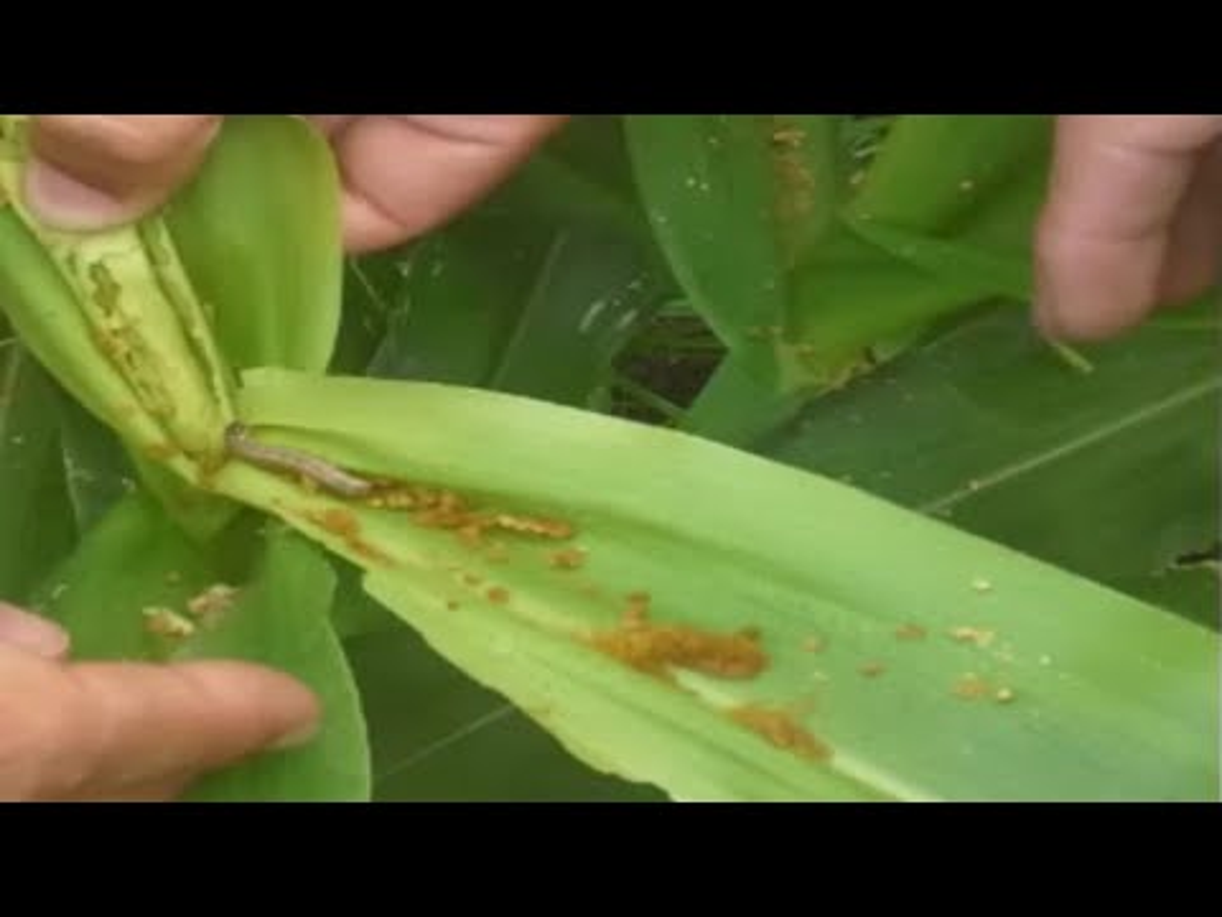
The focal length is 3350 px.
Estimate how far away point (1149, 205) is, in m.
0.45
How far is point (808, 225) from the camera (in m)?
0.49
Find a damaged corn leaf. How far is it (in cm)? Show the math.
Location: (737, 607)
Edge pixels: (225, 469), (1210, 760)
Apparent size = √((1210 − 225)² + (760 − 469)²) = 1027 px
True size ≈ 12.5 cm
Depth = focal length × true size / apparent size = 3350 × 12.5 / 1027 = 40.8 cm
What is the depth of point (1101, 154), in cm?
44.1
